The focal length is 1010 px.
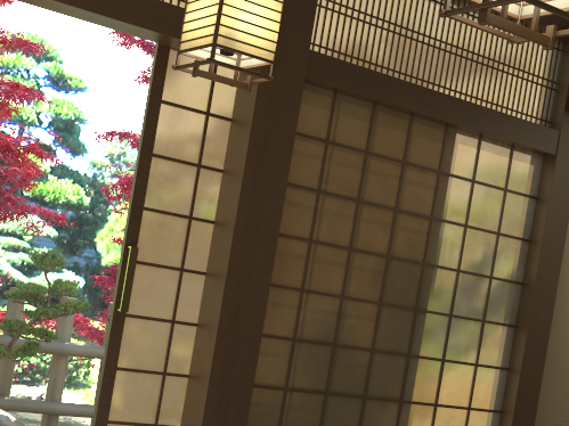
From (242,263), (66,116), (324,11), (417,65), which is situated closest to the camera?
(242,263)

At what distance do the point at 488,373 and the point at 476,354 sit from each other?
152 mm

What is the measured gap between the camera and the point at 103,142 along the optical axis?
36.0 feet

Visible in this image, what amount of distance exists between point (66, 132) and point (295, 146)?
20.8 feet

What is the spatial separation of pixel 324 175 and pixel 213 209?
0.61 m

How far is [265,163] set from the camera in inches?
188

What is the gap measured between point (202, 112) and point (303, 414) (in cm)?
159

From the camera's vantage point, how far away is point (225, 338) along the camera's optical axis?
4674 millimetres

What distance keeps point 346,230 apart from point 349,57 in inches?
34.1

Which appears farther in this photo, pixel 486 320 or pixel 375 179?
pixel 486 320

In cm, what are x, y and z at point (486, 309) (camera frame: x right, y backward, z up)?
(113, -575, -55)

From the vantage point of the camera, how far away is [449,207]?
18.3 feet

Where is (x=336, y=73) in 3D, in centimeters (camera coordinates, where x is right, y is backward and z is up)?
(25, -500, 68)

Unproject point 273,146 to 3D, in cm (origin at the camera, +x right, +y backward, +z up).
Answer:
(-6, -479, 31)

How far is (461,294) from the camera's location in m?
5.64

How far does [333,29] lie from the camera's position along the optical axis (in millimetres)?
5091

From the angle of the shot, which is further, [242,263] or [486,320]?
[486,320]

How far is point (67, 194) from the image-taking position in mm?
10819

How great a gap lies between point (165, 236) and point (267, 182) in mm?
540

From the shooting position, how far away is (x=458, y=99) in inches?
215

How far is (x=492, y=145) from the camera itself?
5734 millimetres

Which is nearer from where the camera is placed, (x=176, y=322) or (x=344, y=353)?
(x=176, y=322)

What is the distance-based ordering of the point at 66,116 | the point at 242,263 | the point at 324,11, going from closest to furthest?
the point at 242,263, the point at 324,11, the point at 66,116
